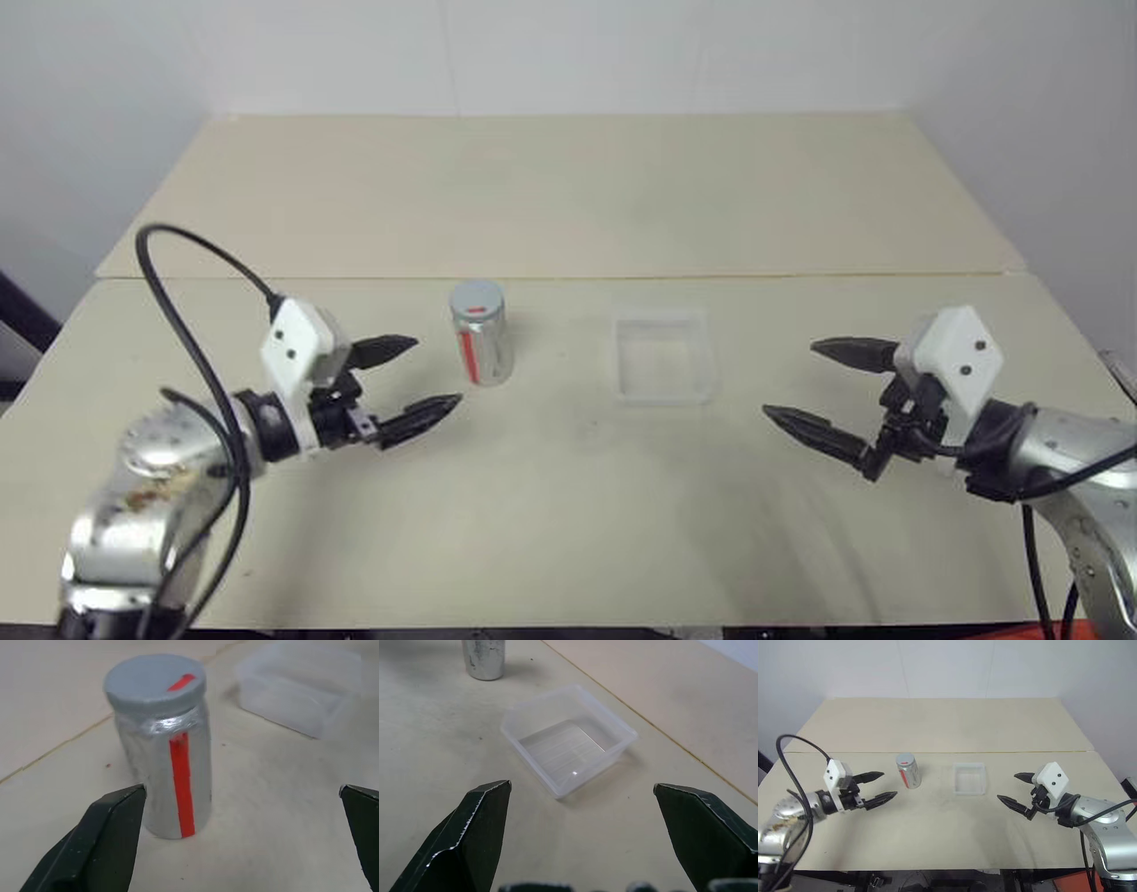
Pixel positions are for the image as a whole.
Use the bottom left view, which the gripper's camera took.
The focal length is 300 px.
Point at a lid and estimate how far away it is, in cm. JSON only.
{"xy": [154, 680], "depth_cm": 14.6}
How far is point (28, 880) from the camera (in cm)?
6.0
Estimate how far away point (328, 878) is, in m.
0.181
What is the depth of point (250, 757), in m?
0.259
